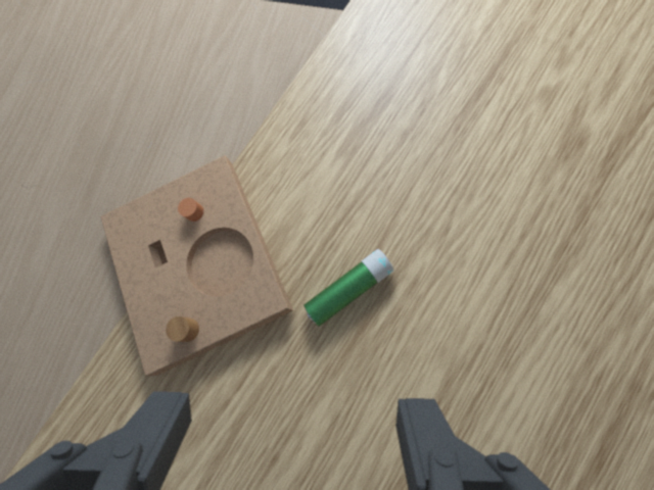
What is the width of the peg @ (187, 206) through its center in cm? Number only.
1.1

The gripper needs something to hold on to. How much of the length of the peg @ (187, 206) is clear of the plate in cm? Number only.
0.9

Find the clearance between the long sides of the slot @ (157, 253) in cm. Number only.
0.8

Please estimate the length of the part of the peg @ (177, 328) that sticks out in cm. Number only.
1.2

